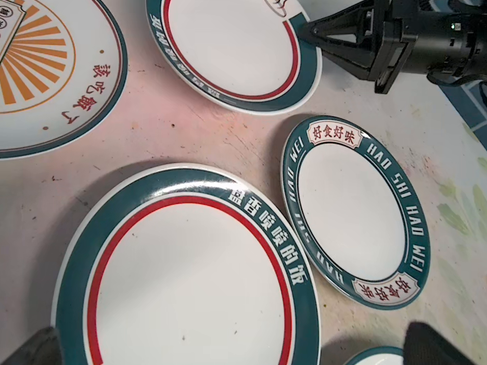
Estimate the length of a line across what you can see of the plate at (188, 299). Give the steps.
Real size ≈ 18.4 cm
Opposite edges: (55, 291), (315, 291)
Size in the image = 315 - 55 = 260 px
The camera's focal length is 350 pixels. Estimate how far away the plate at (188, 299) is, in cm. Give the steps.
Depth = focal length * real size / size in the image = 350 * 18.4 / 260 = 24.8 cm
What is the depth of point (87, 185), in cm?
24.9
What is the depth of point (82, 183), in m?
0.248
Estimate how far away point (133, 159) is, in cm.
27.4
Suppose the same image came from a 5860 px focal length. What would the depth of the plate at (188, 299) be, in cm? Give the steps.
Depth = focal length * real size / size in the image = 5860 * 18.4 / 260 = 414.7 cm
